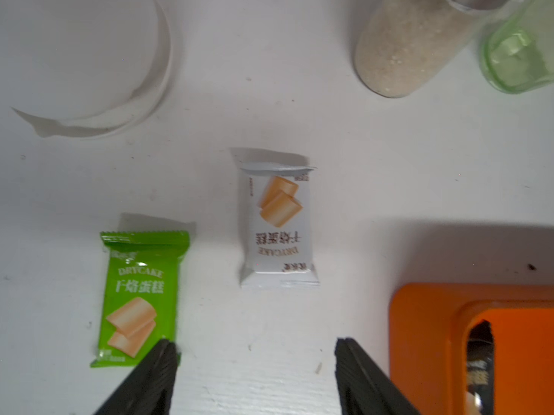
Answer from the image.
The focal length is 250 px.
What's the as-the-crow-flies distance from the white packet seen at (x=278, y=222) to point (x=499, y=211)?
1. 0.182 m
2. 0.387 m
1. 0.182 m
What distance is the white packet seen at (x=278, y=222) from the camera at?
1. 0.099 m
2. 0.306 m
3. 0.174 m
3. 0.174 m
Q: distance between the green packet seen at (x=142, y=293) and point (x=447, y=151)?
1. 0.079 m
2. 0.248 m
3. 0.441 m
4. 0.140 m
2. 0.248 m
Report the depth value at the green packet seen at (x=142, y=293).
1. 0.154 m
2. 0.072 m
1. 0.154 m
In terms of distance to the camera, which is greater: point (x=201, y=18) or point (x=94, y=261)?
1. point (x=94, y=261)
2. point (x=201, y=18)
2. point (x=201, y=18)
Estimate the camera's range to point (x=353, y=160).
1. 0.079 m
2. 0.202 m
3. 0.126 m
2. 0.202 m
